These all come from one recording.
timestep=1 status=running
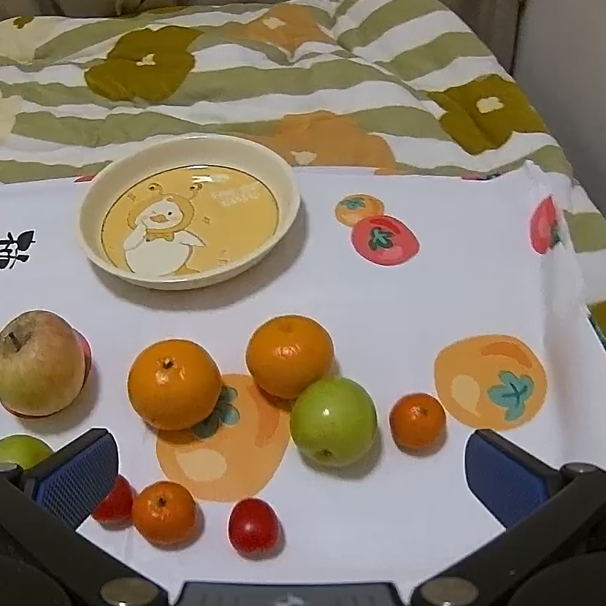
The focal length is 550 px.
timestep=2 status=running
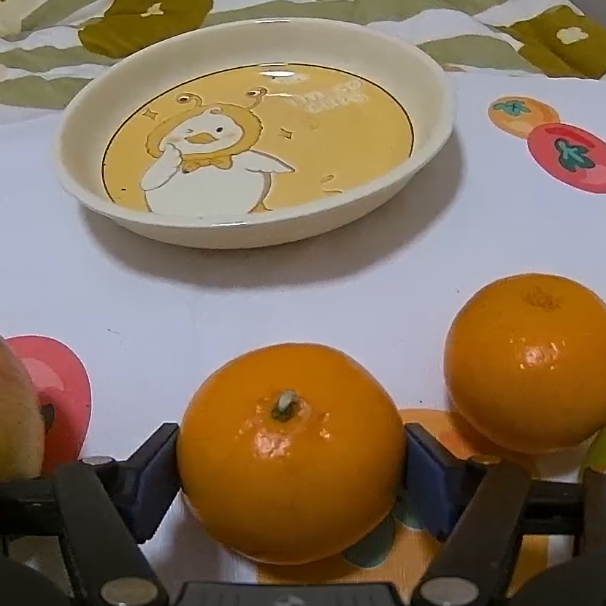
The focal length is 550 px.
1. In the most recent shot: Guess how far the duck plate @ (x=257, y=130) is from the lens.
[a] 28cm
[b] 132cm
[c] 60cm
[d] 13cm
[a] 28cm
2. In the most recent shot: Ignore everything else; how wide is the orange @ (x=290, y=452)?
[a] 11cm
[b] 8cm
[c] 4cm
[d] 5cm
[d] 5cm
